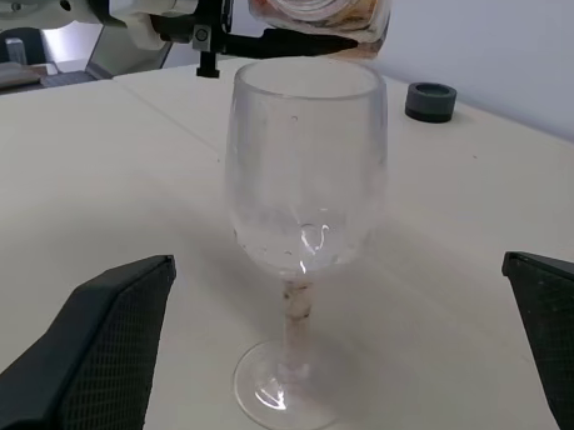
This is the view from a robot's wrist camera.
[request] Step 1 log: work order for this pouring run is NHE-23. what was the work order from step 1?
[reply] NHE-23
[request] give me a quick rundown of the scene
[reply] A clear stemmed glass stands on a white table between two black gripper fingers at the left and right edges. At the top, another robot gripper is by a clear container with something orange-brown in it. A small round black object sits on the table farther back on the right.
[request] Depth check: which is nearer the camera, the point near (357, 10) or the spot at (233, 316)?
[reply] The point near (357, 10)
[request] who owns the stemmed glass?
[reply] Can't tell from the photo.
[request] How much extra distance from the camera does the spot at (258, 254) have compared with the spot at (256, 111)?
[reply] Approx. 3.1 centimetres
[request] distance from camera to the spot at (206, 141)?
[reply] Approx. 58.6 centimetres
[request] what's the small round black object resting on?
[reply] It's resting on the white table.
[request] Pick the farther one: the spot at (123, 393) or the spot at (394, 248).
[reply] The spot at (394, 248)
